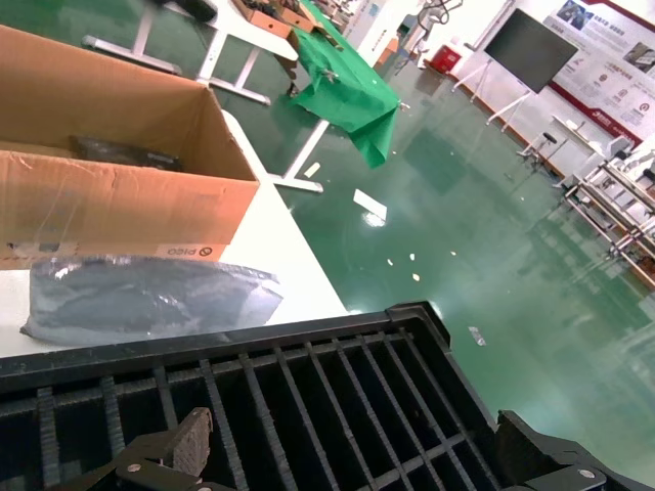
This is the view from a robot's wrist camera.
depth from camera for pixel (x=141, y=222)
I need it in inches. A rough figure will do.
19 in

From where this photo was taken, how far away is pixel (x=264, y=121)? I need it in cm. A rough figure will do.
271 cm

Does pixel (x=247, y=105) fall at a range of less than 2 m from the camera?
nope

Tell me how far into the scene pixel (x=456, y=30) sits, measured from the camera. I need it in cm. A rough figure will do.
648 cm

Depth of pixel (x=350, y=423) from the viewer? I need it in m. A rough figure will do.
0.42 m

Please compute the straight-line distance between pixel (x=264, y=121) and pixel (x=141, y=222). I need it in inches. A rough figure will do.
94 in

